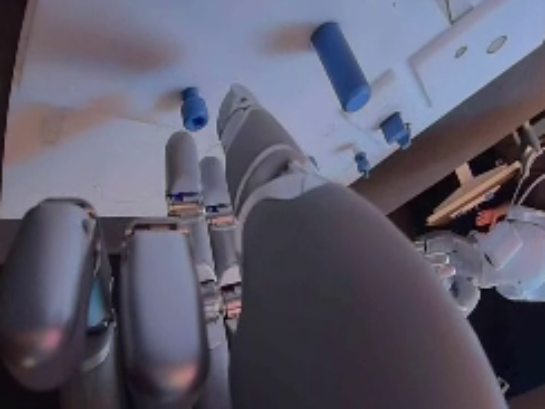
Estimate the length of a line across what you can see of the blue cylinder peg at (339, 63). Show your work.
Actual span ~ 4.4 cm
Opposite edges: (320, 25), (361, 107)
Apparent span = sqrt((361 - 320)**2 + (107 - 25)**2) = 92 px
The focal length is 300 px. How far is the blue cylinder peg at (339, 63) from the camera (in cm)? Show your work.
Depth = focal length * actual span / apparent span = 300 * 4.4 / 92 = 14.3 cm
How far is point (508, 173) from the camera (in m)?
1.40
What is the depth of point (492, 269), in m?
0.35
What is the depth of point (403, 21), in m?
0.17
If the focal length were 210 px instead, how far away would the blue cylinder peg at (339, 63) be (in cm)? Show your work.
Depth = focal length * actual span / apparent span = 210 * 4.4 / 92 = 10.0 cm
